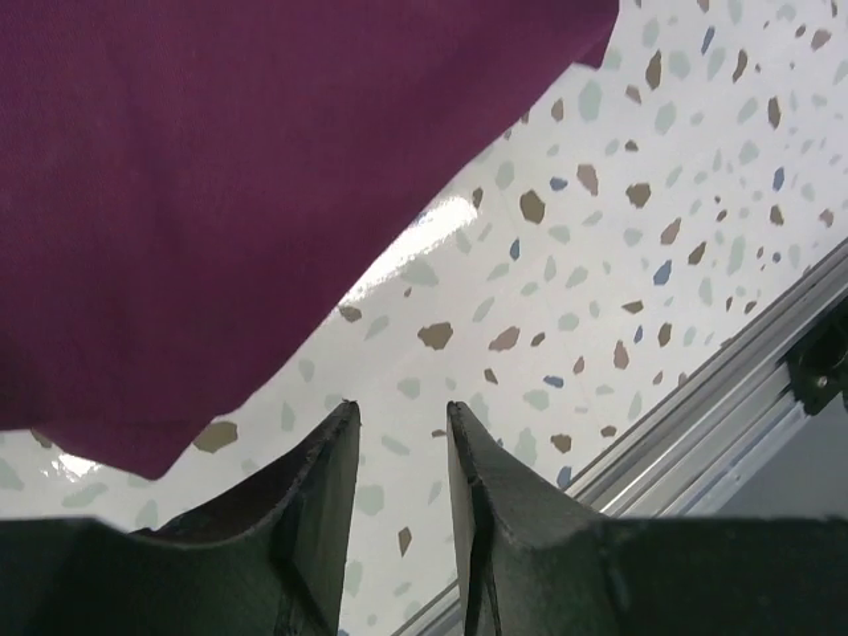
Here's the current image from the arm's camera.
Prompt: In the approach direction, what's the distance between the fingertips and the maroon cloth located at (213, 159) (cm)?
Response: 10.2 cm from the fingertips.

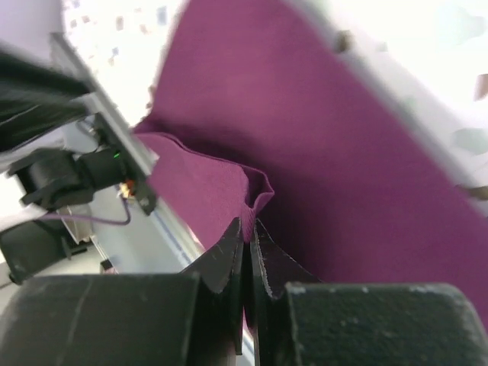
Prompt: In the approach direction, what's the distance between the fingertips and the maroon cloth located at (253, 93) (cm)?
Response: 7.9 cm from the fingertips.

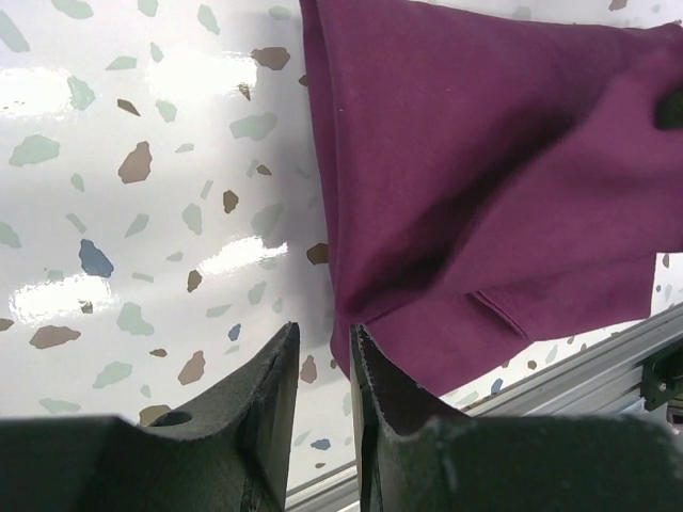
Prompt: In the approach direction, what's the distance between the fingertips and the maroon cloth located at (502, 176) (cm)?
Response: 9.1 cm from the fingertips.

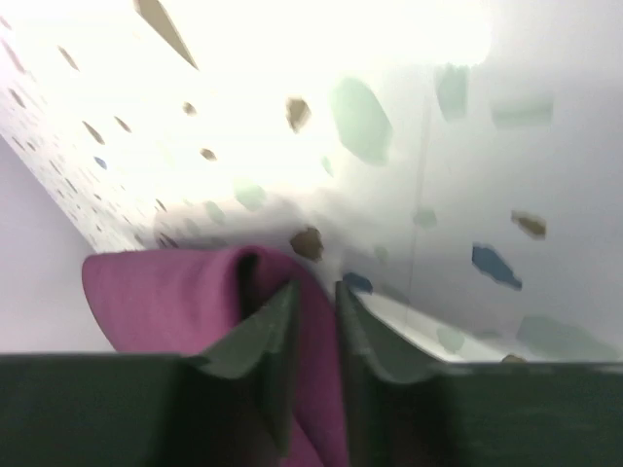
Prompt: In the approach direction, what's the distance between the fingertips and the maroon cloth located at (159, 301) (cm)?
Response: 2.0 cm from the fingertips.

